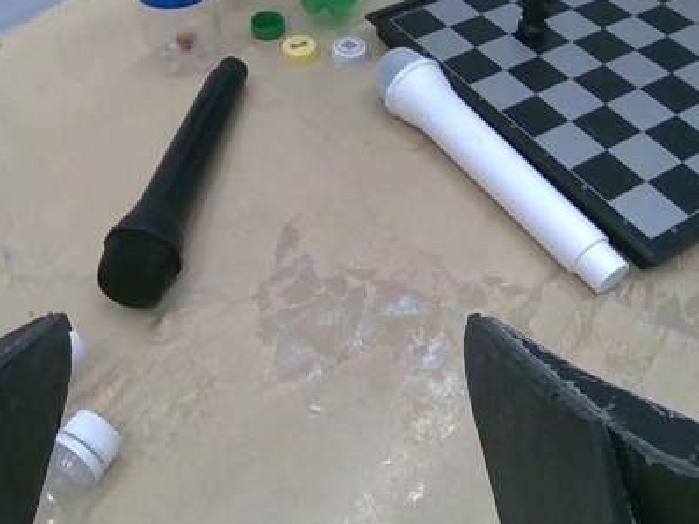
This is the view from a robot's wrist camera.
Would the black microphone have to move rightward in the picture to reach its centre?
yes
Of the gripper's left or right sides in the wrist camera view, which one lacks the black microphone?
right
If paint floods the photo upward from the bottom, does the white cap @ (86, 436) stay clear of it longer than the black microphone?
no
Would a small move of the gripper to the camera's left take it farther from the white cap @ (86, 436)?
no
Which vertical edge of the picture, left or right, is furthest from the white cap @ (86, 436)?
right
